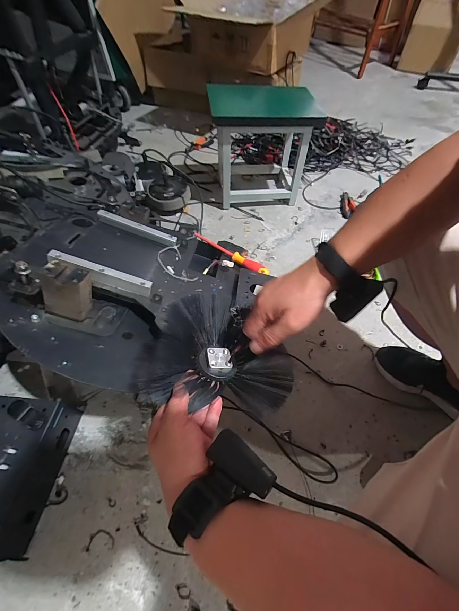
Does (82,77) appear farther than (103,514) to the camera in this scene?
Yes

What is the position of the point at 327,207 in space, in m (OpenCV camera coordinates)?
(0.393, -0.377, 1.067)

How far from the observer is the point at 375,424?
0.57 metres

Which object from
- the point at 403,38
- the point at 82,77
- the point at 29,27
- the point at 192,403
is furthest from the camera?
the point at 403,38

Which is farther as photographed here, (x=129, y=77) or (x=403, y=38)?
(x=403, y=38)

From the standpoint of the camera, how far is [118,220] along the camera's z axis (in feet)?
2.21

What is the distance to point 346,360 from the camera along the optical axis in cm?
68.0

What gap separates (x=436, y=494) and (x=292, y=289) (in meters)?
0.26

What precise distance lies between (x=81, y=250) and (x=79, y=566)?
0.58m

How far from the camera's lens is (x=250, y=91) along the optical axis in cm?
97.6

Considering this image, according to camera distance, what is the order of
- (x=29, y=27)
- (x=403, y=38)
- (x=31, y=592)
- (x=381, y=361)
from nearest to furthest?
1. (x=31, y=592)
2. (x=381, y=361)
3. (x=29, y=27)
4. (x=403, y=38)

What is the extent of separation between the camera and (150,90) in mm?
1563

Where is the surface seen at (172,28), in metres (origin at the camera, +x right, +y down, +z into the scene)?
(-0.241, -1.208, 1.318)

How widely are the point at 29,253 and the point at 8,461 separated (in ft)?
1.24

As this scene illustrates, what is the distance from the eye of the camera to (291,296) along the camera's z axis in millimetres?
328

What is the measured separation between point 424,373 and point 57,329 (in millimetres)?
745

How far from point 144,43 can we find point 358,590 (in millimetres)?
1918

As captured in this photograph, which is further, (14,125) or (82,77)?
(82,77)

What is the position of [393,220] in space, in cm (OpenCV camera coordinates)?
(18.8, -9.5, 30.0)

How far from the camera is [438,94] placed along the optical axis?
171.2 cm

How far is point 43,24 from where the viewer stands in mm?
1088

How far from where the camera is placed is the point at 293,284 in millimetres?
336

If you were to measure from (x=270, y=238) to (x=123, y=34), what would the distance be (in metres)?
1.21
